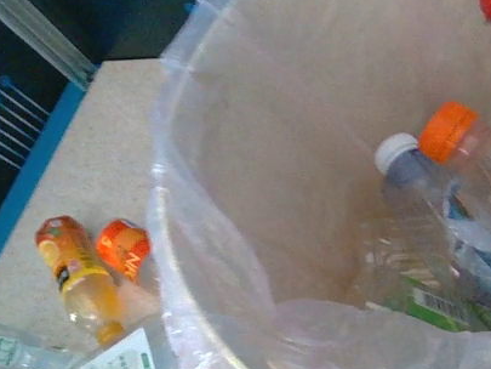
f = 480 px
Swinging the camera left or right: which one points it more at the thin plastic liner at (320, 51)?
right
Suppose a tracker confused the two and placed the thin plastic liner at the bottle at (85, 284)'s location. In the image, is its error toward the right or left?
left
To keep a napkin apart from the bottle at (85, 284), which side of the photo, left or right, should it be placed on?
right
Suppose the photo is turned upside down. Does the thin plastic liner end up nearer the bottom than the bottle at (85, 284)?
yes
